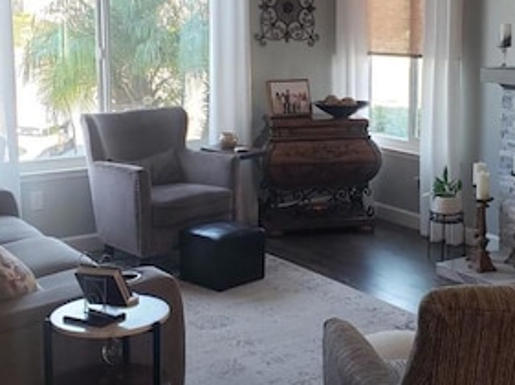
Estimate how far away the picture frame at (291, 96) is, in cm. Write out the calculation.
Edge pixels: (267, 98), (312, 98)
True size ≈ 33.6 cm
Apparent size = 312 − 267 = 45 px
Focal length ≈ 870 px
Depth = focal length × true size ÷ apparent size = 870 × 33.6 ÷ 45 = 649.6 cm
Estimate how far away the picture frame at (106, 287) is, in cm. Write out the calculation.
Edge pixels: (81, 295), (136, 295)
True size ≈ 18.7 cm
Apparent size = 136 − 81 = 55 px
Depth = focal length × true size ÷ apparent size = 870 × 18.7 ÷ 55 = 295.8 cm
